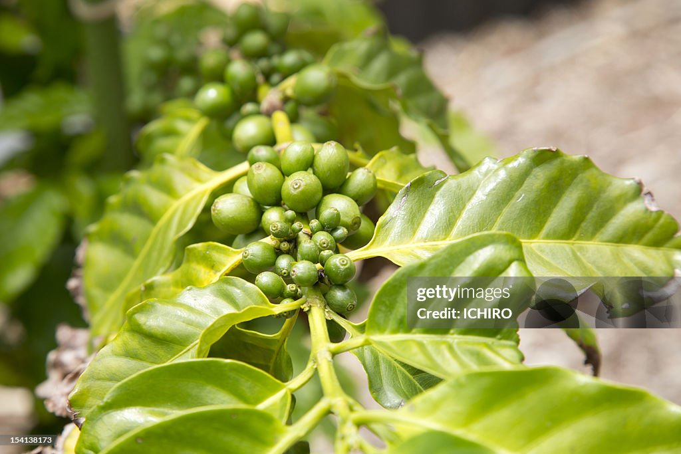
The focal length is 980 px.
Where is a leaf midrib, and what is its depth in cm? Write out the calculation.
Pixel: (156, 232)
Edge pixels: (92, 325), (245, 162)
Apparent span = √((245 − 92)² + (325 − 162)²) = 224 px
True span ≈ 7.0 cm
Depth = focal length × true span ÷ apparent span = 980 × 7.0 ÷ 224 = 30.6 cm
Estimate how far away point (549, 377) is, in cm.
21.3
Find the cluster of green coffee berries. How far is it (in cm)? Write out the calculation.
Pixel: (300, 221)
Edge pixels: (286, 147), (334, 310)
Apparent span = √((334 − 286)² + (310 − 147)²) = 170 px
True span ≈ 4.6 cm
Depth = focal length × true span ÷ apparent span = 980 × 4.6 ÷ 170 = 26.5 cm
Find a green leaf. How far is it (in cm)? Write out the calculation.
Pixel: (170, 334)
Edge pixels: (70, 397), (256, 288)
Apparent span = √((256 − 70)² + (397 − 288)²) = 216 px
True span ≈ 5.5 cm
Depth = focal length × true span ÷ apparent span = 980 × 5.5 ÷ 216 = 25.0 cm
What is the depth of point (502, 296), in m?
0.235
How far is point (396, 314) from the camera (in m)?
0.241
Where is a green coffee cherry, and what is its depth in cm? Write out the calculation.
Pixel: (235, 214)
Edge pixels: (210, 209), (259, 218)
Apparent span = √((259 − 210)² + (218 − 209)²) = 50 px
True span ≈ 1.4 cm
Depth = focal length × true span ÷ apparent span = 980 × 1.4 ÷ 50 = 27.4 cm
